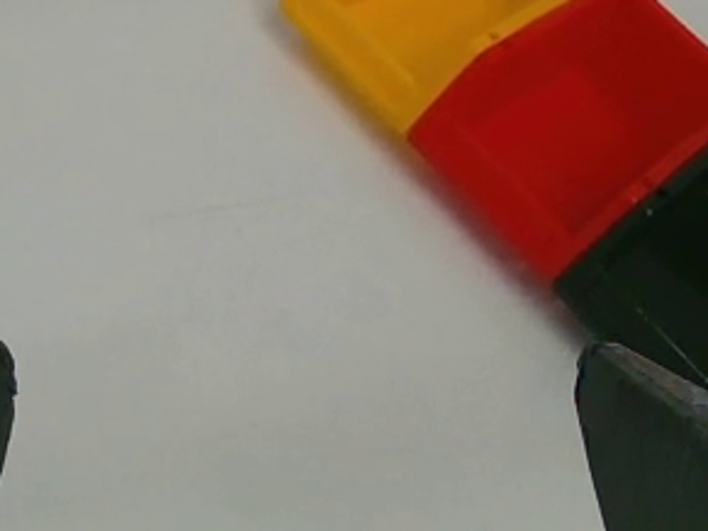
### If you stood opposite the camera facing the lens, which side is the red open-top plastic bin near 565,123 on, right or left?
left

### Turning the image 90 degrees counterclockwise, in which half would the red open-top plastic bin near 565,123 land, bottom or top?
top

